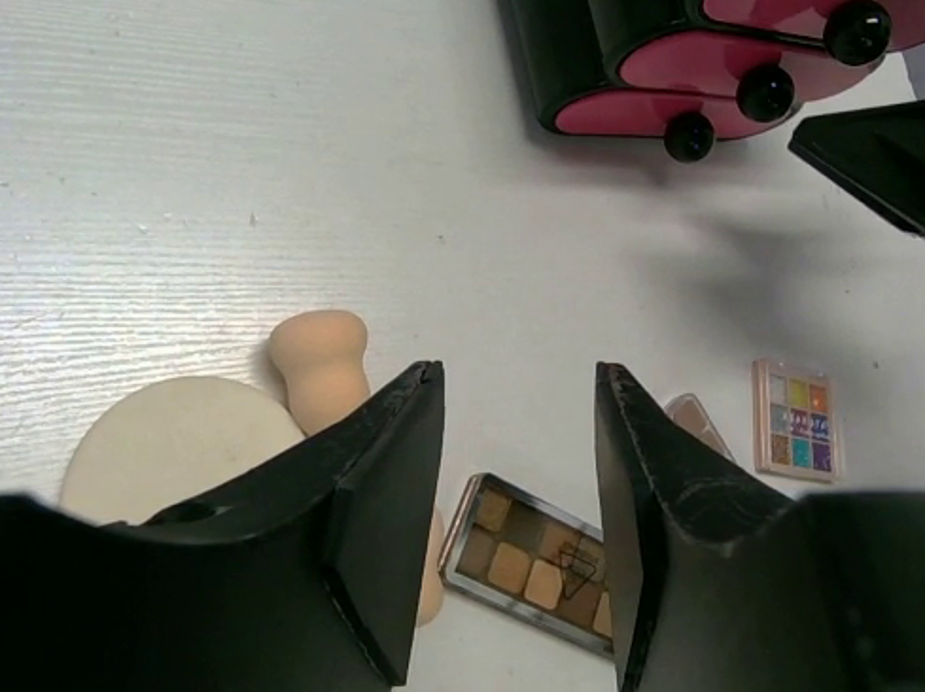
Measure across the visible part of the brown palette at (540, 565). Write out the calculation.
True span ≈ 5.2 cm
Edge pixels: (517, 617), (564, 514)
Apparent span = sqrt((564 - 517)^2 + (617 - 514)^2) = 113 px
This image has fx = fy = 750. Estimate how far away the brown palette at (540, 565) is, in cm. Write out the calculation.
Depth = focal length * true span / apparent span = 750 * 5.2 / 113 = 34.5 cm
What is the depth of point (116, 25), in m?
0.316
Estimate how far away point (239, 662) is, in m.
0.059
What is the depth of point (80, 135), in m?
0.298
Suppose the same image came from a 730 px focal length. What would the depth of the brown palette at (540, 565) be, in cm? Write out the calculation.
Depth = focal length * true span / apparent span = 730 * 5.2 / 113 = 33.6 cm
